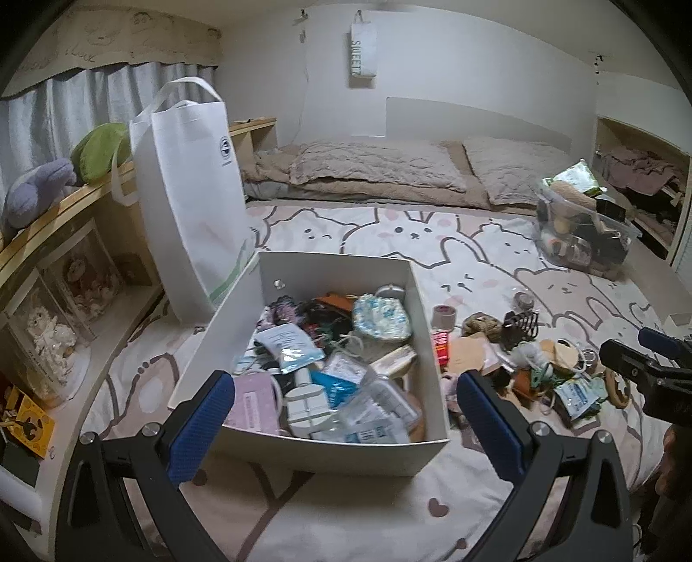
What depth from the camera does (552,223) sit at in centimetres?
59.4

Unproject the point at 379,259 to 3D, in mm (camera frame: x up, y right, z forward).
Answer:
(61, 59, 431)

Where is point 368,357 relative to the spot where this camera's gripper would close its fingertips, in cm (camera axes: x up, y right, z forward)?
(-5.0, 3.5, 23.8)

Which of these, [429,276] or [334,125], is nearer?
[429,276]

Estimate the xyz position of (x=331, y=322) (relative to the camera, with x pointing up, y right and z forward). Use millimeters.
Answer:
(-42, -19, 436)

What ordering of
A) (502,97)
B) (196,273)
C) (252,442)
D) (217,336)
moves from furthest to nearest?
(502,97)
(196,273)
(217,336)
(252,442)

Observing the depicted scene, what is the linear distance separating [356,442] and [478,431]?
0.592 feet

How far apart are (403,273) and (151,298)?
0.519 m

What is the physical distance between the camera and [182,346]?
0.395m

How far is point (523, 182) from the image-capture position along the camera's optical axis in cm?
83.2

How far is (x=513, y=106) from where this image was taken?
912 mm

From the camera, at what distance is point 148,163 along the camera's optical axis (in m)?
0.262

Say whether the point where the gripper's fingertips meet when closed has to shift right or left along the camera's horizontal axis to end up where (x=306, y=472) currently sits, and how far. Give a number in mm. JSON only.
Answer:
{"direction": "left", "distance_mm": 43}

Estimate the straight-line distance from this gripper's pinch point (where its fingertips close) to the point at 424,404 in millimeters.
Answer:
190

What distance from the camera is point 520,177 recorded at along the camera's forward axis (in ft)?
2.747

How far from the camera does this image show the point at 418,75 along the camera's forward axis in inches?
35.68

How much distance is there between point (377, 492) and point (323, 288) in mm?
338

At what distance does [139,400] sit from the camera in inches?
11.87

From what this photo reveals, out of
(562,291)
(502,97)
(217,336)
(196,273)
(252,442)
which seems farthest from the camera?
(502,97)

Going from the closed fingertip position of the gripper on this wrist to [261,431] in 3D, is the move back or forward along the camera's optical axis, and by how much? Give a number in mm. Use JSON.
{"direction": "forward", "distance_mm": 134}

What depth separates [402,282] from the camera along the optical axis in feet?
1.472

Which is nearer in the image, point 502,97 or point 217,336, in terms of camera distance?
point 217,336

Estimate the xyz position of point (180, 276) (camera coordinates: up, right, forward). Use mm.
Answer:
(34, -266, 375)

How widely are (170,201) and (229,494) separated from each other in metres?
0.389

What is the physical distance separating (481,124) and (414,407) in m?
1.396

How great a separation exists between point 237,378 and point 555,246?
0.850 m
